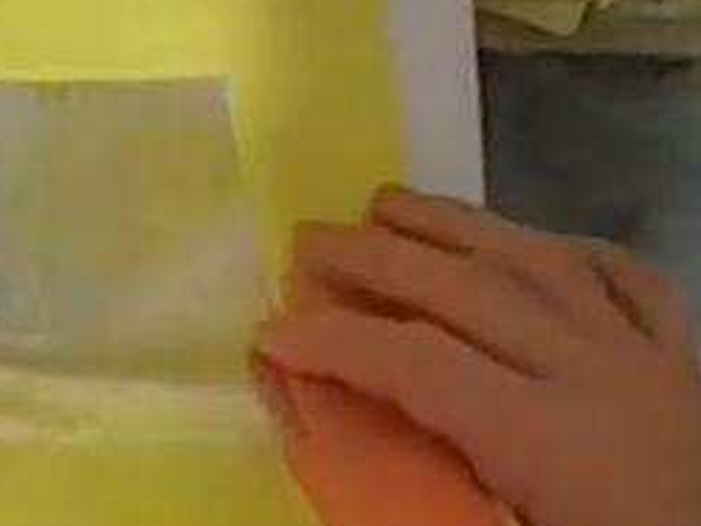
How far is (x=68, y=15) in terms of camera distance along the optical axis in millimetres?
425

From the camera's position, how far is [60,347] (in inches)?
15.18

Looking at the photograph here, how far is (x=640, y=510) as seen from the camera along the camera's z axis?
1.220ft

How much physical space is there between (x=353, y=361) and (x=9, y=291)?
7.9 centimetres

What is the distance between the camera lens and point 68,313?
1.292 ft

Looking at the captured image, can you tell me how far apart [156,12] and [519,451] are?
0.143m

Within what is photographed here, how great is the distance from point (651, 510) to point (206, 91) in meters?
0.144

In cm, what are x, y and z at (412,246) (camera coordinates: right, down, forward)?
(1.3, -0.4, 39.9)

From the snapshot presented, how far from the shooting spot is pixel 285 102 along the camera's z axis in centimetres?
43.2

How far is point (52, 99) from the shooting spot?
42.0cm

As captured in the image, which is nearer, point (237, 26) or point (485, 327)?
point (485, 327)

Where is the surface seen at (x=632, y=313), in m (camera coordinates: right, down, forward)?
(0.061, 0.011, 0.401)

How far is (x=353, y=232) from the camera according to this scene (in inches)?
16.06

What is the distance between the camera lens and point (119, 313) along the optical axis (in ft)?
1.299

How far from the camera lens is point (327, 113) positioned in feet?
1.421

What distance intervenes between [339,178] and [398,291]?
0.048m

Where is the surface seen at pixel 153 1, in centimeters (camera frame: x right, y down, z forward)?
(-4.8, -6.4, 43.2)

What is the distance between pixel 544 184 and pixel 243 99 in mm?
989
